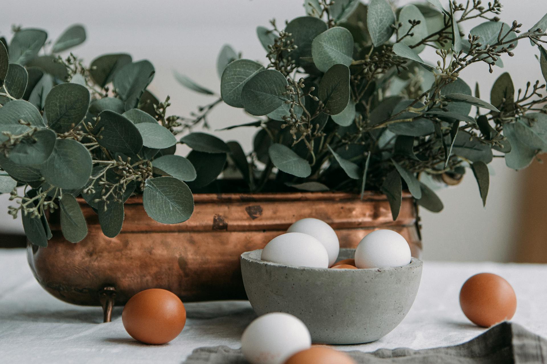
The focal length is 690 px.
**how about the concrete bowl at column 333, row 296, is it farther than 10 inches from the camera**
Yes

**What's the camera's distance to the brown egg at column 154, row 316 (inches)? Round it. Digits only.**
23

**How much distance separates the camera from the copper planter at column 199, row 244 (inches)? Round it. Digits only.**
26

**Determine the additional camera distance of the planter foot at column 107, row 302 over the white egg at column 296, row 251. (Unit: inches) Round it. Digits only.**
4

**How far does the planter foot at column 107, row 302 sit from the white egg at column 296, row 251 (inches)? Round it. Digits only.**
8

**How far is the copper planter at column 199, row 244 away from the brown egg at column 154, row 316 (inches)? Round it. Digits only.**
4

